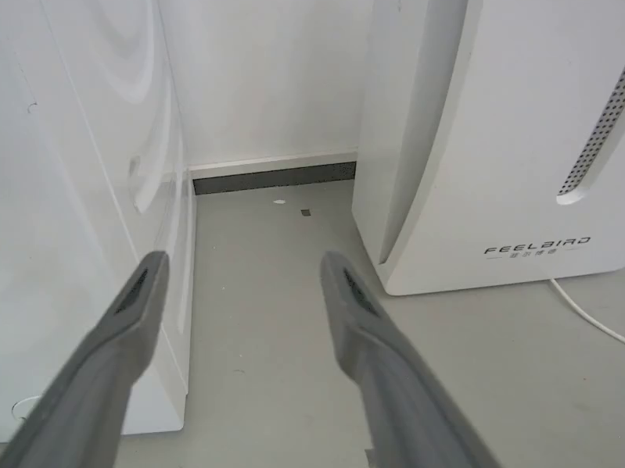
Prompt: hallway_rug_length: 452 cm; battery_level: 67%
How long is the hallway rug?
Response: The hallway rug is 452 cm long.

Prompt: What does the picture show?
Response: Two gray gripper fingers point toward a gray floor between a glossy white cabinet-like object and a white appliance, with a white wall behind.

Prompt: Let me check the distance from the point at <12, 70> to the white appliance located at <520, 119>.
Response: 17.1 inches

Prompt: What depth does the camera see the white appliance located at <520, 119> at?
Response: 16.7 inches

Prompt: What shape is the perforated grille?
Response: A long, narrow strip

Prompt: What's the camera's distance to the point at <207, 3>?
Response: 23.8 inches

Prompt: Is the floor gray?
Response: Yes, it's gray.

